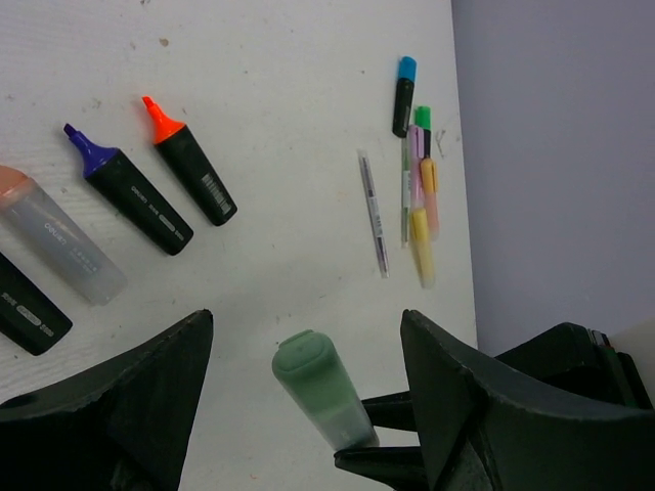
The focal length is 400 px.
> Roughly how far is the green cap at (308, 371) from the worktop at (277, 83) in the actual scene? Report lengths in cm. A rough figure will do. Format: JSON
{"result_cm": 29}
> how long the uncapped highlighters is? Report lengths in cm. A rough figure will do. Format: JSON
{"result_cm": 10}
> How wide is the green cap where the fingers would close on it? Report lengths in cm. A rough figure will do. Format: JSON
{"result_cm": 2}
